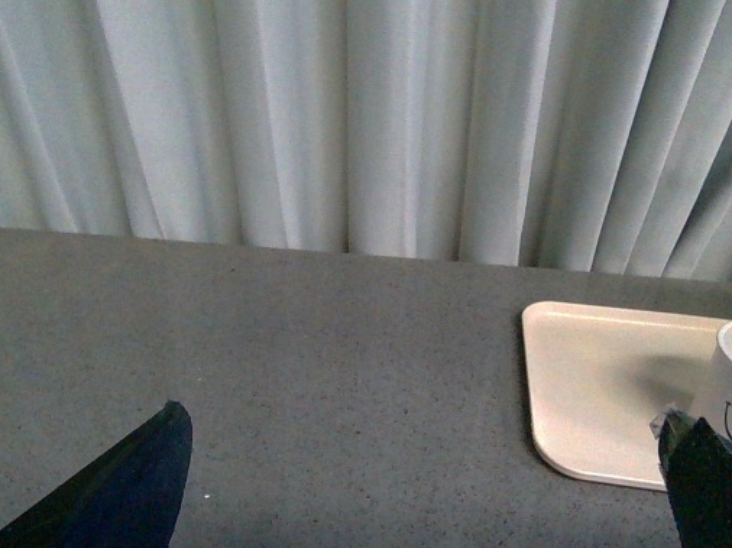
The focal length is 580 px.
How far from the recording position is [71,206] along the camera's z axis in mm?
705

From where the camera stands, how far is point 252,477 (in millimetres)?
385

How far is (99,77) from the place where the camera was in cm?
60.5

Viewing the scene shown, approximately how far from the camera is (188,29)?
0.595 metres

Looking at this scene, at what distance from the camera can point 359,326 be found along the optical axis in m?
0.553

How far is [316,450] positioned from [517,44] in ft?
1.296

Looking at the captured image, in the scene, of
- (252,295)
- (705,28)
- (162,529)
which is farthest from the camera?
(252,295)

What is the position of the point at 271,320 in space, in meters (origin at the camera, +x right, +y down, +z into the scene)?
(-0.092, 0.045, 0.558)

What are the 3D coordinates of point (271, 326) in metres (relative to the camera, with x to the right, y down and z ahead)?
(-0.090, 0.050, 0.551)

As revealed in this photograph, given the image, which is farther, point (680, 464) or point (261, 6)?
point (261, 6)

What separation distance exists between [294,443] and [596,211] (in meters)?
0.399

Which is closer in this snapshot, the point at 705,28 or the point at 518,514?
the point at 518,514

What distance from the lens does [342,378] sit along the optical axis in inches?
18.96

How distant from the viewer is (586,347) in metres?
0.526

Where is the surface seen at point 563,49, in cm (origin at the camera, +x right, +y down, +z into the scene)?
(18.7, -21.2, 55.6)

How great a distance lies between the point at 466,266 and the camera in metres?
0.661

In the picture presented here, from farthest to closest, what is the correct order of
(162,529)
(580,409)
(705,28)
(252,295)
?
(252,295) → (705,28) → (580,409) → (162,529)

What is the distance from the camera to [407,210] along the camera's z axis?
64.5 centimetres

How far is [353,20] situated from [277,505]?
1.410 feet

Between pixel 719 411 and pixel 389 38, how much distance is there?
41.2 centimetres

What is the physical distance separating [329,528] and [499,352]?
0.237 m

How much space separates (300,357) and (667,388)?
1.025ft
